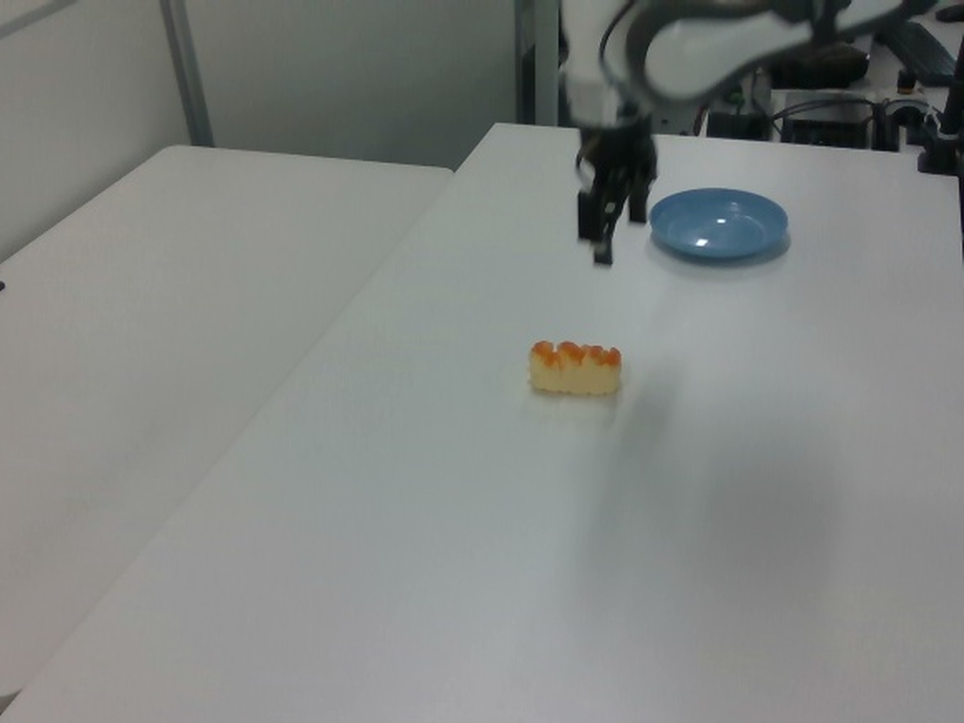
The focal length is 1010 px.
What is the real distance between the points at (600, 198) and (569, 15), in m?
0.184
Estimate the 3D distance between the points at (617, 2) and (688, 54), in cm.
11.9
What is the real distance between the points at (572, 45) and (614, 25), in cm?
5.2
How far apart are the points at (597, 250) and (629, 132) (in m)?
0.136
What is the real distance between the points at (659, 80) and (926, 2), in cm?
21.3
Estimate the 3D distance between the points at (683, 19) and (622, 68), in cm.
13.5
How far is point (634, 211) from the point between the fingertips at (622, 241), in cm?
4.5
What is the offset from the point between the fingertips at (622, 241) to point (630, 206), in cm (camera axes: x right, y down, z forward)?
1.3, -4.3, 1.6
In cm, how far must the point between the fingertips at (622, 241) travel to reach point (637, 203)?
4.9
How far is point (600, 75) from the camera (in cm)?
98.2
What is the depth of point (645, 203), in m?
1.157
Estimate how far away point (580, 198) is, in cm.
105.8
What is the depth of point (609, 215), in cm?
108.6
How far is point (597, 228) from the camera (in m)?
1.066
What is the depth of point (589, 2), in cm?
93.7
